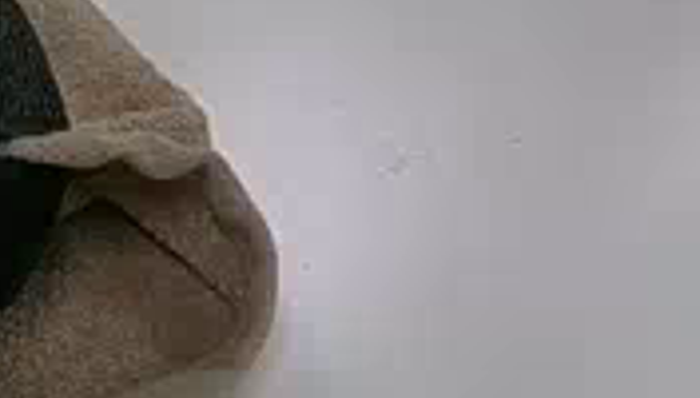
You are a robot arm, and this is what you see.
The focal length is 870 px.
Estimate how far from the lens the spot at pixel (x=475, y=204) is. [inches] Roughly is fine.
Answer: 10 in.
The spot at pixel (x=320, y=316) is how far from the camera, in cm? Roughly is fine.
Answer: 21 cm.
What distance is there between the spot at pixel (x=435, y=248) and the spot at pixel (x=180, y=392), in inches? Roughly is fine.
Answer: 3 in.
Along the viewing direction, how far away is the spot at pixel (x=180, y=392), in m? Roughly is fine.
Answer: 0.18 m.
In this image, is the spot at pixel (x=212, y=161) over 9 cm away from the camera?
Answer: Yes.
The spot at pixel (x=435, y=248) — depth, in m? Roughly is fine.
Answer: 0.24 m.
